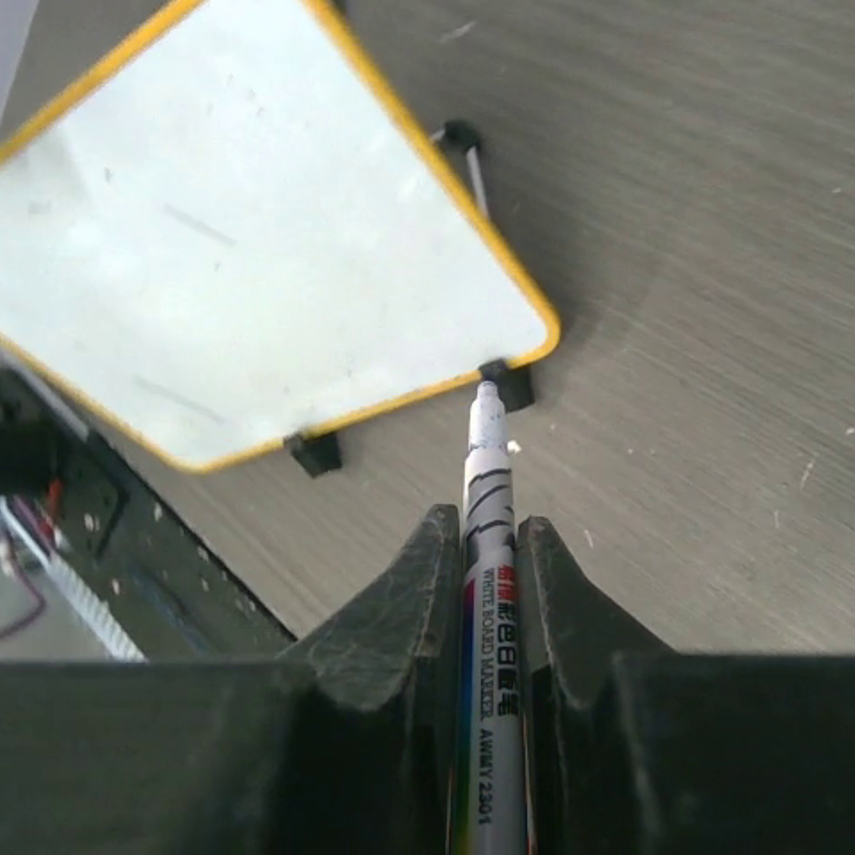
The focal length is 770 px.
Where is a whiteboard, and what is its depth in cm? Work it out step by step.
Position in the image: (219, 244)
Endpoints: (75, 85), (333, 428)
Apparent span = sqrt((333 - 75)**2 + (428 - 85)**2) = 429 px
Actual span ~ 21.3 cm
Depth = focal length * actual span / apparent span = 770 * 21.3 / 429 = 38.2 cm
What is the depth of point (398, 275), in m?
0.356
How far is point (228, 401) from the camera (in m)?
0.453
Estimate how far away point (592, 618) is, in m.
0.092
